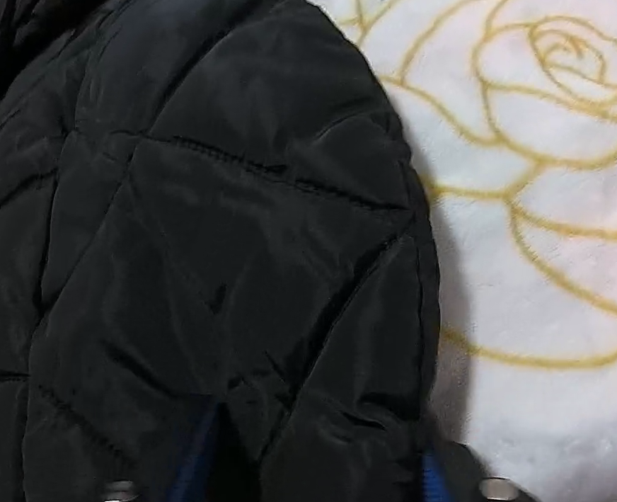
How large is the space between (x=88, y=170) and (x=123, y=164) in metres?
0.021

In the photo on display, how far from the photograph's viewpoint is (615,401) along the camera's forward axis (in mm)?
84

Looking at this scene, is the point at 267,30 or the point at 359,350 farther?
the point at 267,30

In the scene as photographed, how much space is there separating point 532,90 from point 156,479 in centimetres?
14.7

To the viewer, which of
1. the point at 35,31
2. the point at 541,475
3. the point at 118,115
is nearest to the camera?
the point at 541,475

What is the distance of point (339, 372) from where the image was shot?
3.60 inches

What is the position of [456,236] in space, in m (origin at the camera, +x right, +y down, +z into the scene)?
(0.042, -0.005, 0.118)

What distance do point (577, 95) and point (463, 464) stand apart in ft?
0.369

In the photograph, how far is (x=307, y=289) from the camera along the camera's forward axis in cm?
9.7

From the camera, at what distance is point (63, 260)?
0.440 feet

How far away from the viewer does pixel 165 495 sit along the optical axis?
0.226ft

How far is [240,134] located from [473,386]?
91 millimetres

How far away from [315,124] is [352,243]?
3.2 centimetres

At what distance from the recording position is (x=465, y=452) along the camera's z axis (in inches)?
3.38

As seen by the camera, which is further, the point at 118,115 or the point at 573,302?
the point at 118,115

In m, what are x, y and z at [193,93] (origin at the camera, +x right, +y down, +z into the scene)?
(-0.035, -0.050, 0.127)

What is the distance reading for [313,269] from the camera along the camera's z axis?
3.85 inches

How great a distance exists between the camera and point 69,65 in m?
0.182

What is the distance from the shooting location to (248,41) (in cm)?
12.7

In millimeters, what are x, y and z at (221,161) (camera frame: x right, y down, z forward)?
(-23, -24, 114)

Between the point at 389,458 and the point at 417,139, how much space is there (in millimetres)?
94

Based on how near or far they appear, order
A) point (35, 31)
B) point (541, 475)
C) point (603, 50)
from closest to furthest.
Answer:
point (541, 475) < point (603, 50) < point (35, 31)

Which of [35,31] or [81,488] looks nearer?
[81,488]
